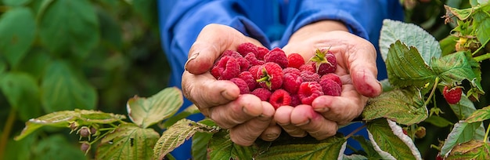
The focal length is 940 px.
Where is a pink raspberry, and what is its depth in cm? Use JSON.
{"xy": [225, 68], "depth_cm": 73.2}
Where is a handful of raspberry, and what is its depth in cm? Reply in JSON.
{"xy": [279, 74], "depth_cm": 71.9}
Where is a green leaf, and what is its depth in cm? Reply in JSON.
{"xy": [68, 119], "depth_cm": 77.8}
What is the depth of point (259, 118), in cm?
68.4
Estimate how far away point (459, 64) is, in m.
0.732
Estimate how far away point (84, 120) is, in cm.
78.5
